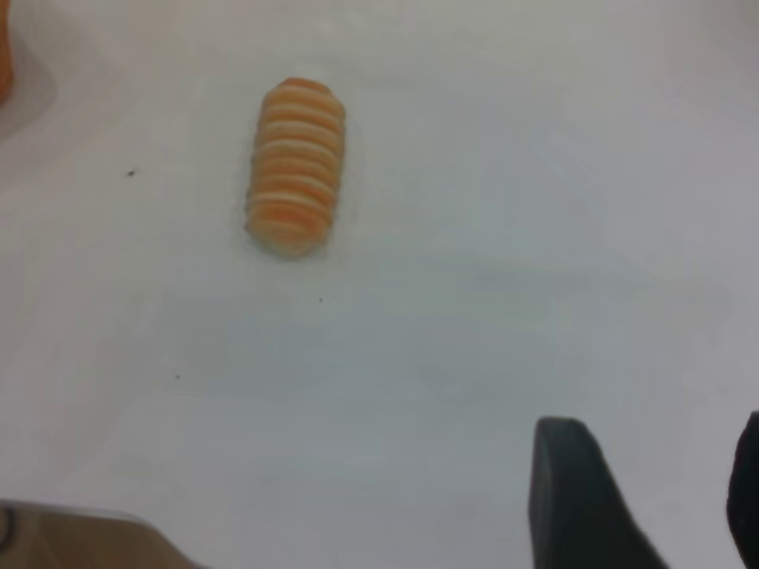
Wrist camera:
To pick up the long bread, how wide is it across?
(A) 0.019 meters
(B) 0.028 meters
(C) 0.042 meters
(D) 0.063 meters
D
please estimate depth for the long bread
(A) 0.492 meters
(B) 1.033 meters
A
